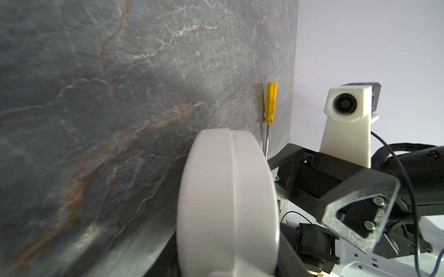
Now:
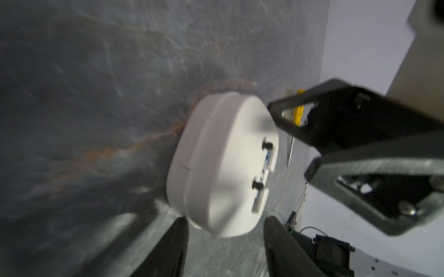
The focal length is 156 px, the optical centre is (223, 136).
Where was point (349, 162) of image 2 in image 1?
moved
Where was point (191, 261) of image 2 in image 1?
out of view
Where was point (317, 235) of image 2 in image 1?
[300, 223]
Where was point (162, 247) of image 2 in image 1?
on the gripper
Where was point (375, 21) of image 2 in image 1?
out of view
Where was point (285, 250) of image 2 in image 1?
on the gripper
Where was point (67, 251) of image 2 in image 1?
out of view
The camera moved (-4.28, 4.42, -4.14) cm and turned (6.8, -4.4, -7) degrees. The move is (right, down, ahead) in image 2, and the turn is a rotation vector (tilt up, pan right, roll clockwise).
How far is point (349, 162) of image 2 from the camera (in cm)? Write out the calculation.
Same point in image 1: it moved, so can't triangulate
Estimated depth ~ 7.6 cm
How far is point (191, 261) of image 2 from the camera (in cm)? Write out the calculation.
Same point in image 1: out of view, so can't triangulate
Estimated depth ~ 13.0 cm
